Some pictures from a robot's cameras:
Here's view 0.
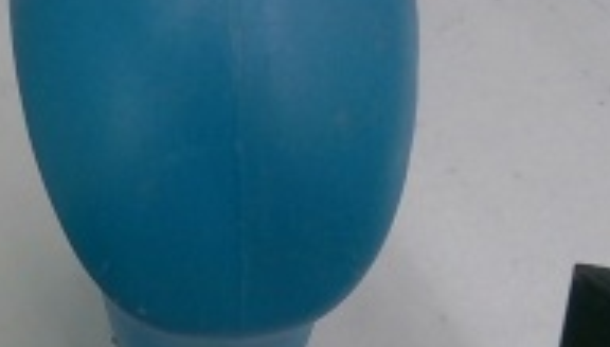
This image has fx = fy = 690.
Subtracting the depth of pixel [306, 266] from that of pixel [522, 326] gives sixteen centimetres.
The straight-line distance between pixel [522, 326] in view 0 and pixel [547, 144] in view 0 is eight centimetres.
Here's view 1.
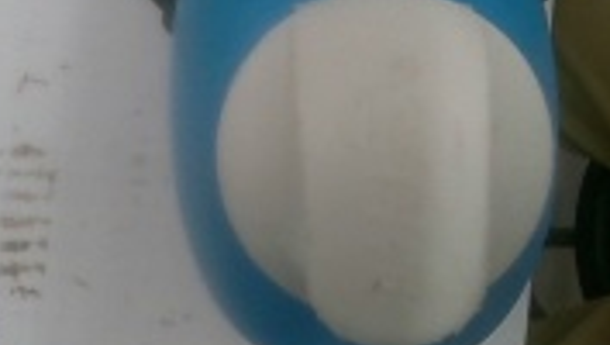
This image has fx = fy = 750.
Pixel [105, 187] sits thirty-five centimetres from the camera.
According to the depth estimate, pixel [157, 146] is thirty-five centimetres from the camera.
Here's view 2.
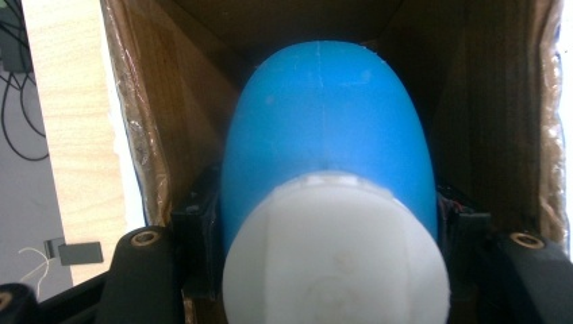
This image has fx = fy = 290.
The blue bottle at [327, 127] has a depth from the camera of seven centimetres.
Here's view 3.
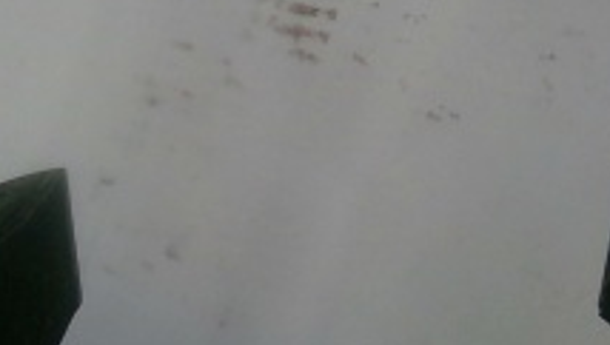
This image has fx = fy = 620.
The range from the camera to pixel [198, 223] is thirty-one centimetres.
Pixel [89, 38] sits thirty-one centimetres from the camera.
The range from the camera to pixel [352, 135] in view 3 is thirty centimetres.
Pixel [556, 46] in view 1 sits fifty-one centimetres from the camera.
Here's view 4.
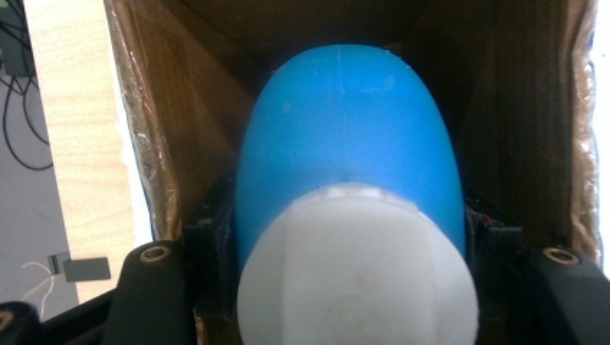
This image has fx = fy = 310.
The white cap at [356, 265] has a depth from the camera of five centimetres.
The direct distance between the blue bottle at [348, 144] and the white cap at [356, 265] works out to three centimetres.
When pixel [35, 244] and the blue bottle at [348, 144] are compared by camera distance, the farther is pixel [35, 244].
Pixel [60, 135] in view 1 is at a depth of thirty-five centimetres.
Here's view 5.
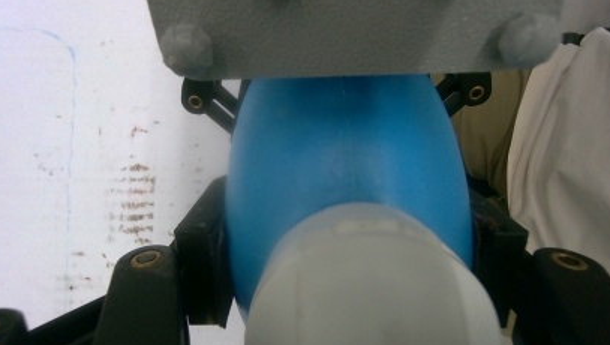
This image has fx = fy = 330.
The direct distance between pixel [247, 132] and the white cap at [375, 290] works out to five centimetres.
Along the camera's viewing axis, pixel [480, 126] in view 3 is thirty centimetres out.
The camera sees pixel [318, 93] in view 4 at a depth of eight centimetres.
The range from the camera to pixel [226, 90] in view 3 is thirty-one centimetres.
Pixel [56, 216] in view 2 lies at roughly one hundred four centimetres from the camera.
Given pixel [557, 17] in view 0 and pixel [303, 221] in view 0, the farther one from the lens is pixel [557, 17] in view 0.
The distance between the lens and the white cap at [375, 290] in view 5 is five centimetres.
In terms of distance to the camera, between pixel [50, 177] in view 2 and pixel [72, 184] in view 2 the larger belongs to pixel [50, 177] in view 2.
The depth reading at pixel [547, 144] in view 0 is twenty-nine centimetres.
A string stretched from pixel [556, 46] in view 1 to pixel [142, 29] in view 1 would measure twenty-nine centimetres.
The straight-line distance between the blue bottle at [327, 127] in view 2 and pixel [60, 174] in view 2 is thirty-one centimetres.
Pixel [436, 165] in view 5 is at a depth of seven centimetres.
